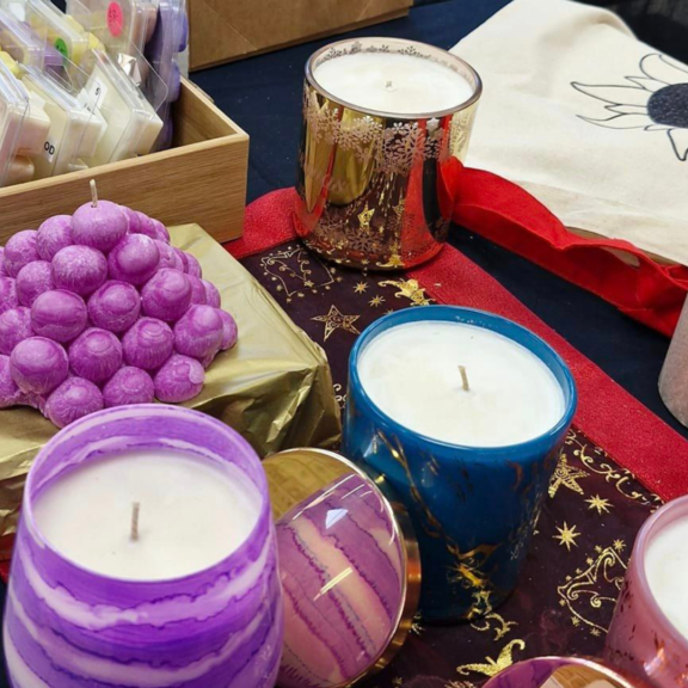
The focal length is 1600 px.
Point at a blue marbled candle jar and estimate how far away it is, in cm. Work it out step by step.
Location: (459, 478)
Edge pixels: (429, 306), (484, 612)
Span in the image = sqrt((484 - 429)**2 + (612 - 306)**2) = 311 px
Physical span ~ 12.8 cm
Depth = focal length * physical span / span in the image = 1600 * 12.8 / 311 = 65.9 cm
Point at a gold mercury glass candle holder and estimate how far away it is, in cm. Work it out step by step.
Location: (376, 165)
Edge pixels: (357, 265), (404, 41)
Span in the image = sqrt((404 - 357)**2 + (265 - 41)**2) = 229 px
Physical span ~ 12.2 cm
Depth = focal length * physical span / span in the image = 1600 * 12.2 / 229 = 85.2 cm
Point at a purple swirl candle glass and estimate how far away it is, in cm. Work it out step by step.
Location: (146, 558)
Edge pixels: (114, 686), (180, 409)
Span in the image = sqrt((180 - 114)**2 + (686 - 409)**2) = 285 px
Physical span ~ 10.2 cm
Depth = focal length * physical span / span in the image = 1600 * 10.2 / 285 = 57.3 cm
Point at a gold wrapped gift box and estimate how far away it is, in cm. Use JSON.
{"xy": [5, 442], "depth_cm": 69.7}
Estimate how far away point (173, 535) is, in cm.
58.0
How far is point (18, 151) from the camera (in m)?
0.820
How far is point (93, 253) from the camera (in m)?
0.697
